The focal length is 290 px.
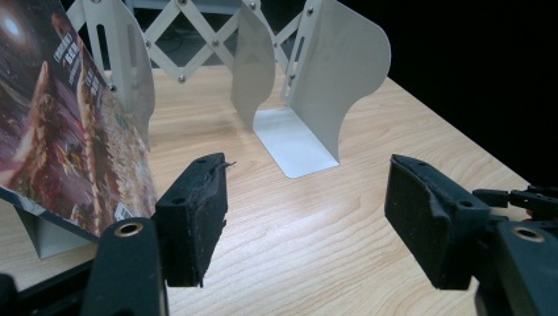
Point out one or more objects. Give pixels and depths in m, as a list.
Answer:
- magazine (66, 132): 0.190 m

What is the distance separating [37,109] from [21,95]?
0.035 ft

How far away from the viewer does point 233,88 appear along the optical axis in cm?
38.6

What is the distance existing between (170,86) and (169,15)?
14.8 centimetres

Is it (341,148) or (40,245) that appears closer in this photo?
(40,245)

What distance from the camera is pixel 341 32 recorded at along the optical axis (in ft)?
1.116

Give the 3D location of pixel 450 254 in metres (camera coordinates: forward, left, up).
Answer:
(0.069, -0.042, -0.024)

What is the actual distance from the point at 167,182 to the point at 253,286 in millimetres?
140

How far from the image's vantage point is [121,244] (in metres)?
0.061

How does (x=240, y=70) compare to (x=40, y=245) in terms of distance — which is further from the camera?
(x=240, y=70)

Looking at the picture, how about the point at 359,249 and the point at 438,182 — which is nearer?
the point at 438,182

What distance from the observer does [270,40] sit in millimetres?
275

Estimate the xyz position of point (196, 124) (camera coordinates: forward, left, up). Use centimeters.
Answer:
(38.0, 10.8, 4.5)

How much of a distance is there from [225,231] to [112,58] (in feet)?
0.678

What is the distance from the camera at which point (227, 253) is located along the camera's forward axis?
262 millimetres

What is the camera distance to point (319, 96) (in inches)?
15.62

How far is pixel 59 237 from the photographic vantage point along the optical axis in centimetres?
23.6

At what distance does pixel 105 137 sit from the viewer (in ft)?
0.801
